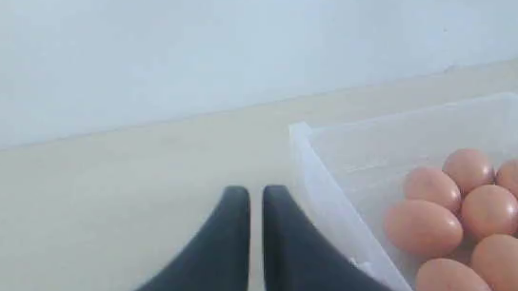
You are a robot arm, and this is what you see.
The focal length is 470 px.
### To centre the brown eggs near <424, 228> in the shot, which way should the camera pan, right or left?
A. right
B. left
A

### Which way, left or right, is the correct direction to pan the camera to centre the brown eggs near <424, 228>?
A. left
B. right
B

